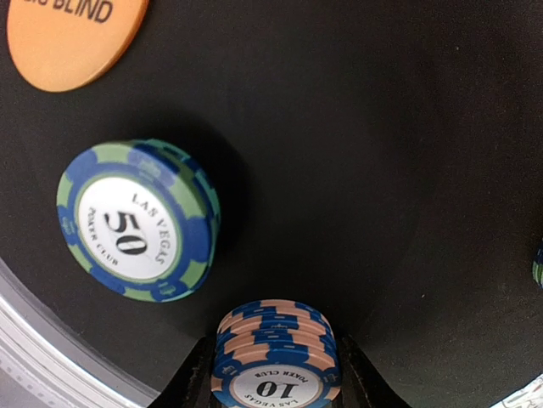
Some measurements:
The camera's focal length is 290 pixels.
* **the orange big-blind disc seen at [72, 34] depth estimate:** 2 inches
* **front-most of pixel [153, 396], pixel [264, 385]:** pixel [264, 385]
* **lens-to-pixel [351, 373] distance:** 3 inches
